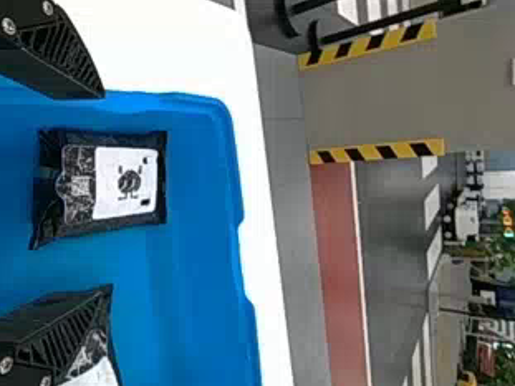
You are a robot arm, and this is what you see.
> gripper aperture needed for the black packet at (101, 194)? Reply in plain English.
Close to 7.4 cm.
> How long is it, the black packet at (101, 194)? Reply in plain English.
I'd put the black packet at (101, 194) at 10.8 cm.
